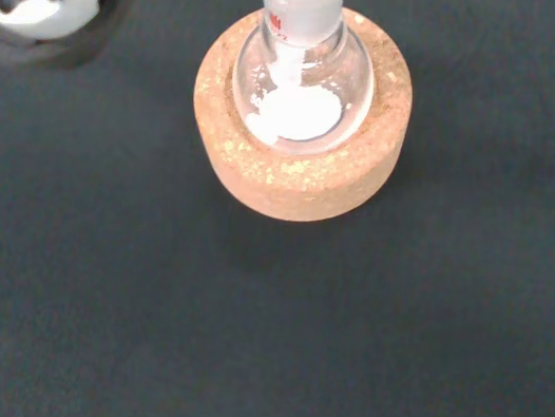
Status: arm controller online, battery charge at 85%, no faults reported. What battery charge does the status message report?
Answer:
The battery charge is reported as 85%.
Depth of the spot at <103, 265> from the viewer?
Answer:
244 mm.
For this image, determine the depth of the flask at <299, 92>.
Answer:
220 mm.
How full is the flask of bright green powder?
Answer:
The powder is white, not green.
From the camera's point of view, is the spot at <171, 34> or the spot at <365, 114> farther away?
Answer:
The spot at <171, 34>.
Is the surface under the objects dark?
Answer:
Yes, the surface is dark.
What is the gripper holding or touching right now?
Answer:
No gripper fingers are in view, and nothing can be seen being held.
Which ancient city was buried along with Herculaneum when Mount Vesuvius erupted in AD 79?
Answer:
Pompeii was buried along with Herculaneum in that eruption.
